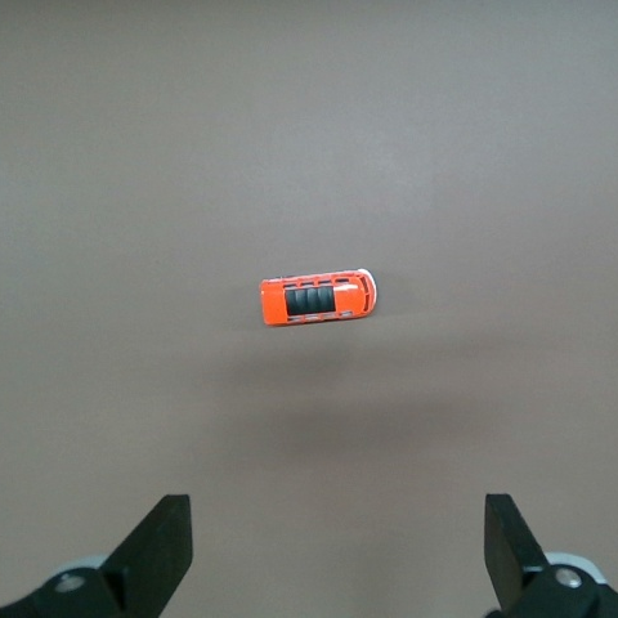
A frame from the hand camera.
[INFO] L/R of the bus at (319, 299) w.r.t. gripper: left
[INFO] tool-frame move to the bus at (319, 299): 4.3 cm to the left / 4.7 cm up / 35.4 cm forward
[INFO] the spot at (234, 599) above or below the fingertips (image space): below
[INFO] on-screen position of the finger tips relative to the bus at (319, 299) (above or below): below
